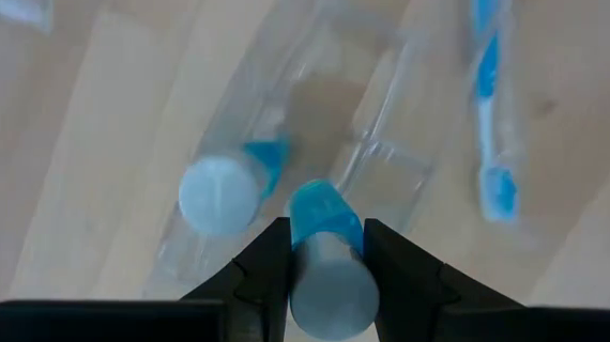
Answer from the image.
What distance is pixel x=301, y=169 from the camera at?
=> 189 mm
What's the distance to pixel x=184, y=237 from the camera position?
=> 195 mm
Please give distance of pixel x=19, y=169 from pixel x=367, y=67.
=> 197 mm
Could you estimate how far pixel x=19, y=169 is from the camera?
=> 185 mm
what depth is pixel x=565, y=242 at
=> 201 mm
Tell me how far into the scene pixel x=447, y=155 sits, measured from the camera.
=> 190 mm
